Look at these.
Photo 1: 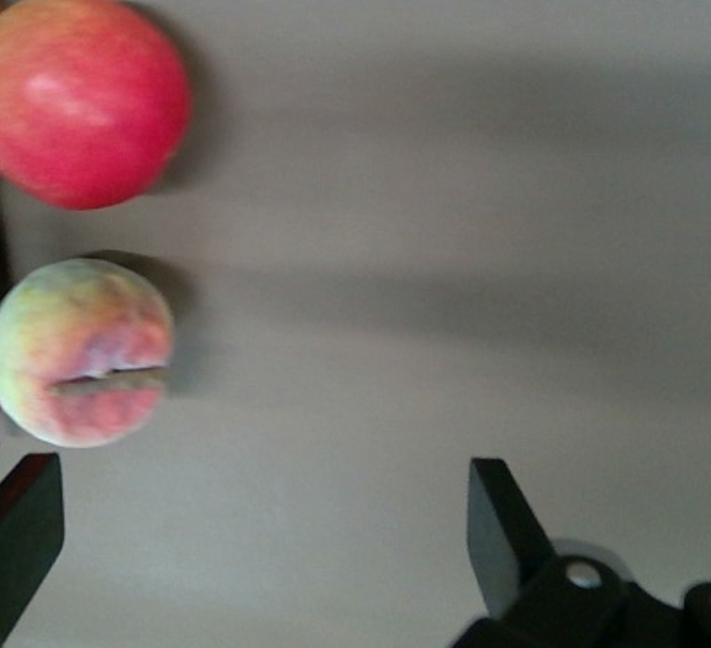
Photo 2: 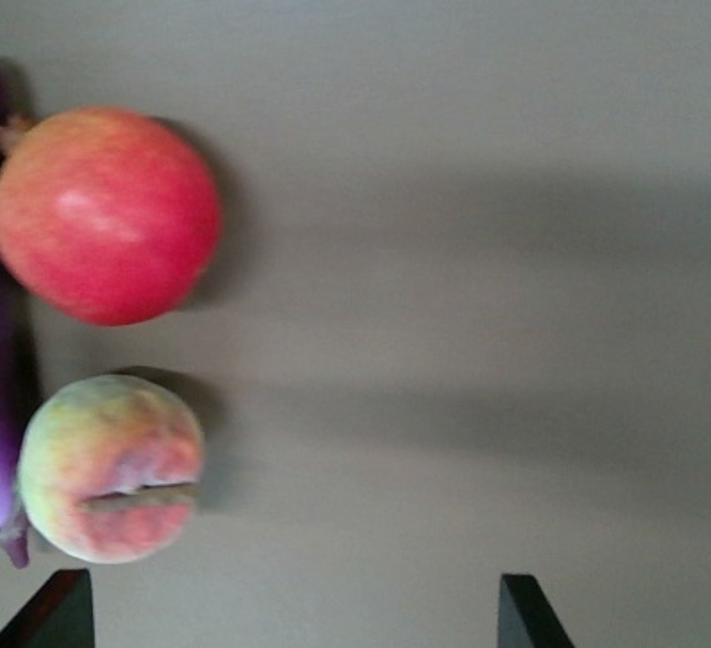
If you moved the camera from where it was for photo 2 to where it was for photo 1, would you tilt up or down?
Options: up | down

down

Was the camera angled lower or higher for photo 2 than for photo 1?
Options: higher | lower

higher

